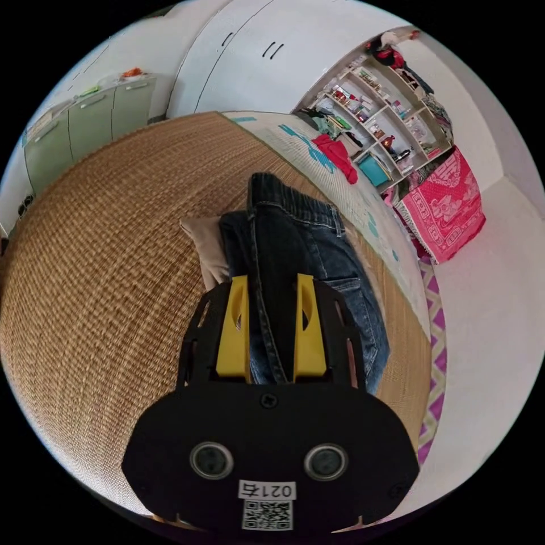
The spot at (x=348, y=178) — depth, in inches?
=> Somewhere near 32.8 in.
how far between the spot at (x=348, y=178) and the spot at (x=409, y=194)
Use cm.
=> Best guess: 86.7 cm.
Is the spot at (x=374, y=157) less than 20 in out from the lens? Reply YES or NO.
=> NO
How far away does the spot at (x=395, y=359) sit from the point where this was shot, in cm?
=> Estimated at 52.0 cm.
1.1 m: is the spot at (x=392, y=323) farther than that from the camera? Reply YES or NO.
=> NO
